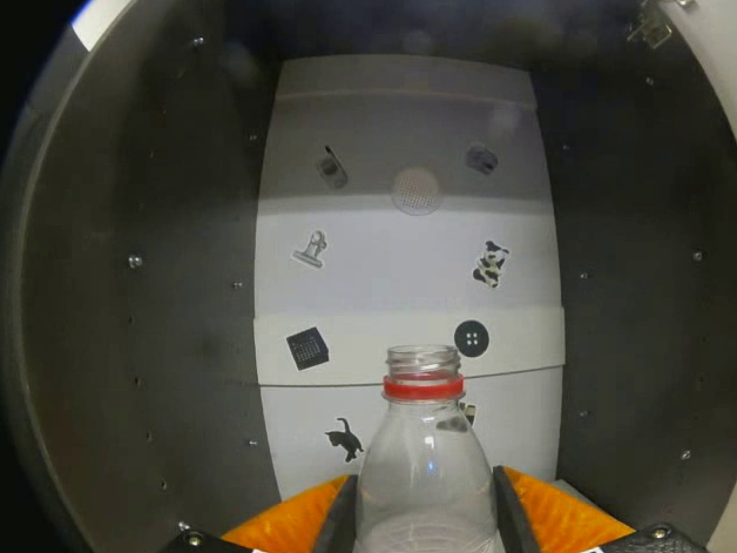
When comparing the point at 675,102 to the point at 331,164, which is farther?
the point at 331,164

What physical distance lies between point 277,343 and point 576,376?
327 mm

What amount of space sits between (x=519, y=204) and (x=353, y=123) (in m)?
0.227

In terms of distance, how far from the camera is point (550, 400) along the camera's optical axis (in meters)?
0.381

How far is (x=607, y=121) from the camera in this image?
10.91 inches

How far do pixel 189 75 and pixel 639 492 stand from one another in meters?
0.517

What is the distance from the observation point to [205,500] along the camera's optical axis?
7.88 inches

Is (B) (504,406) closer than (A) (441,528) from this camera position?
No

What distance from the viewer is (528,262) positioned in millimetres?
397

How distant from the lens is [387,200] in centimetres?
40.9

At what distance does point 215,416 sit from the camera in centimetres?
25.7

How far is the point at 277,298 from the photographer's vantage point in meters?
0.393

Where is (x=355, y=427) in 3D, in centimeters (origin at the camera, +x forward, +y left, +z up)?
(38.6, 2.0, -19.1)

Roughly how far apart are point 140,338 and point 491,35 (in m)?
0.493

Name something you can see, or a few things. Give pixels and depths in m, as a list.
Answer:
- cabinet [171,253]: 0.215 m
- bottle [427,523]: 0.109 m

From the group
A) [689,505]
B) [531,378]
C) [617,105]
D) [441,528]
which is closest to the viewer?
[441,528]

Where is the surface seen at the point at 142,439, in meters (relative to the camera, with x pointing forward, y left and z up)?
(0.154, 0.126, -0.095)

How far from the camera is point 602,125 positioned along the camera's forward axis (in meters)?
0.286
